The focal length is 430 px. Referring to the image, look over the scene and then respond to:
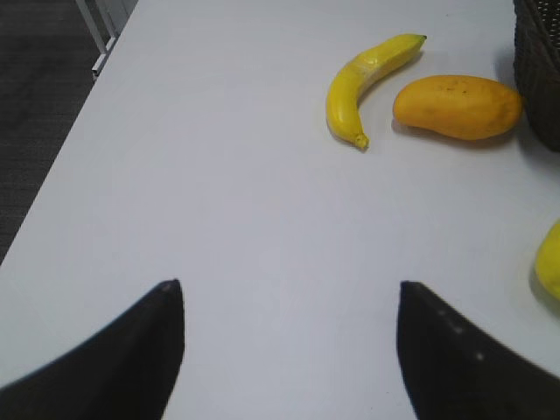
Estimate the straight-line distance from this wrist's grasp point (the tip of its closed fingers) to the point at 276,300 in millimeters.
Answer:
235

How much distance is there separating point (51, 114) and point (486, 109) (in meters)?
1.631

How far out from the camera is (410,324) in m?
0.107

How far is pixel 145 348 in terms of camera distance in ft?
0.301

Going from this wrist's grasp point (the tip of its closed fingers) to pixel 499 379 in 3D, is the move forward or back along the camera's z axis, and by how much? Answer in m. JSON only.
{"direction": "back", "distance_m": 0.048}

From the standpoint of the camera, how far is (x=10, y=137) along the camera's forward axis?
156.5 centimetres

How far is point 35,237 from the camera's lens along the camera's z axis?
40.9 cm

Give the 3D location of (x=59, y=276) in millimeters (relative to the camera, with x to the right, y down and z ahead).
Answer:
(-193, 71, 381)

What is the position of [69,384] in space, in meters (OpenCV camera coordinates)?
(-0.034, 0.031, 0.070)

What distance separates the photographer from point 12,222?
4.368ft

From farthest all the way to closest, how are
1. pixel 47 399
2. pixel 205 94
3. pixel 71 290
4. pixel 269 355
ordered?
pixel 205 94 → pixel 71 290 → pixel 269 355 → pixel 47 399

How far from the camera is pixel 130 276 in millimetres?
375

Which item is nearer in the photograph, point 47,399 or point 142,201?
point 47,399

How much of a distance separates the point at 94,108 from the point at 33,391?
0.503 m

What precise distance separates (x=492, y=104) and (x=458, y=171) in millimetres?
66

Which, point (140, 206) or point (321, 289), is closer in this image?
point (321, 289)

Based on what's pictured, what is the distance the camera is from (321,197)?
1.336 ft

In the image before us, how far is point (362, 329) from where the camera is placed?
12.95 inches

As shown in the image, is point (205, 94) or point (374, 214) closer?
point (374, 214)

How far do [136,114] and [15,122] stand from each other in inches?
54.55

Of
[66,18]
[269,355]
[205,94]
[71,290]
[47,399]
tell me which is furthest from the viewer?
[66,18]

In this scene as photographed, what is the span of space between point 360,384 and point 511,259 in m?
0.160

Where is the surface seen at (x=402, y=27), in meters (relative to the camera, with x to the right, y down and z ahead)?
(0.159, -0.217, 0.560)

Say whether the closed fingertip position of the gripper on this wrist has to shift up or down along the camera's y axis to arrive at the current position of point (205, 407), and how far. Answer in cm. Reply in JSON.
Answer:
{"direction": "down", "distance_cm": 11.8}

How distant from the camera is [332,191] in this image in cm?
41.0

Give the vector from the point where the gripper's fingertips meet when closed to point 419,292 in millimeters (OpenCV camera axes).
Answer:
(33, -7, -12)

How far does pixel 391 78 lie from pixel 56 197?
0.386 metres
